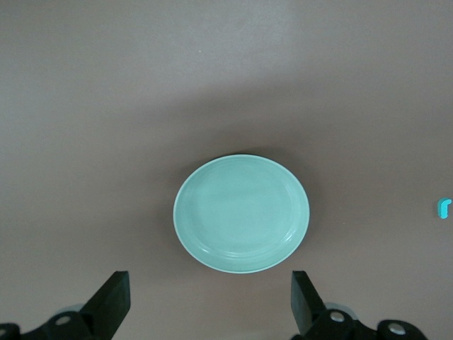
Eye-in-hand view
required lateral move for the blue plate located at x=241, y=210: right
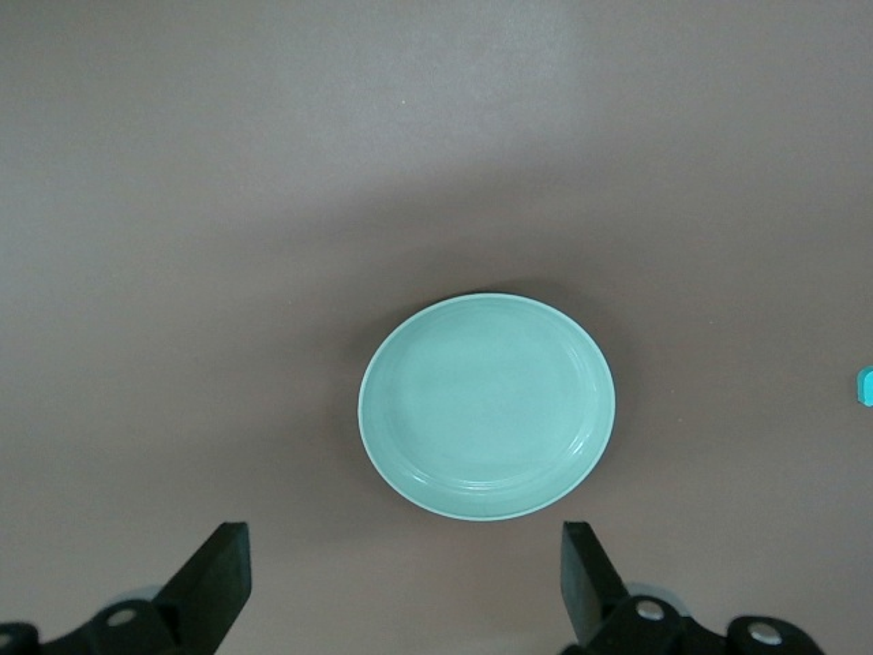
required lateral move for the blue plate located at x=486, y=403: right
